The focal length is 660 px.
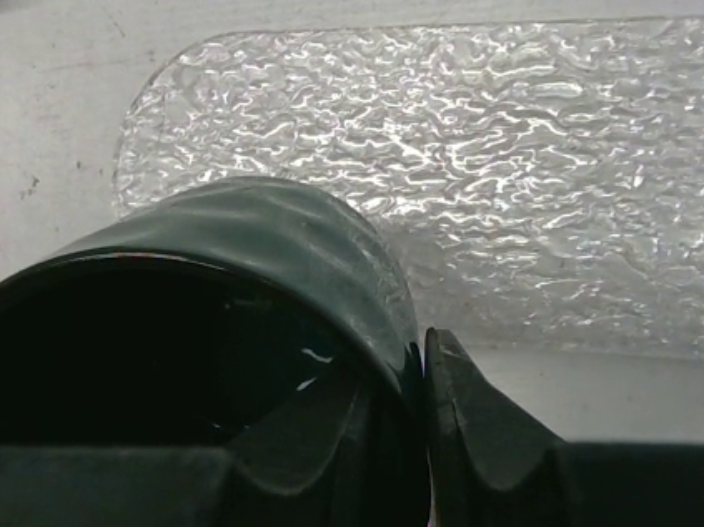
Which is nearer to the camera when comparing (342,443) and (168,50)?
(342,443)

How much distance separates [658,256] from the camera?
0.721 ft

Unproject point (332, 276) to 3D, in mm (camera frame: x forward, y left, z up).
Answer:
(119, 3, -2)

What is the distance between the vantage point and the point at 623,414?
0.740 feet

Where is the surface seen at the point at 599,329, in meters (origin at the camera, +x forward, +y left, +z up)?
(0.227, -0.089, -0.024)

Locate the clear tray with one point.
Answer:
[601,180]

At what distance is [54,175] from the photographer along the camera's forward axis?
0.294 m

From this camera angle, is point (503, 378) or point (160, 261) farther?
point (503, 378)

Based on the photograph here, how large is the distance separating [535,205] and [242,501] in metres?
0.207

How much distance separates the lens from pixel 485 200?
0.780 feet

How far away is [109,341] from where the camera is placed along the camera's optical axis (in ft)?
0.535

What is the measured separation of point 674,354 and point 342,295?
0.157 m

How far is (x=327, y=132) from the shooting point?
0.255 m

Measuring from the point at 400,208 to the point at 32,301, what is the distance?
14.4cm

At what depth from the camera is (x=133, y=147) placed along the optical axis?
0.280 meters

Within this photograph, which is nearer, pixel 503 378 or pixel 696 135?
pixel 696 135

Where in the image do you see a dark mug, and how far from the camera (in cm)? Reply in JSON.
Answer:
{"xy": [268, 238], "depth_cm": 12.1}

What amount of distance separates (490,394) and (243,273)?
0.043m

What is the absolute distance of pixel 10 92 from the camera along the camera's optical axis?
0.299 meters
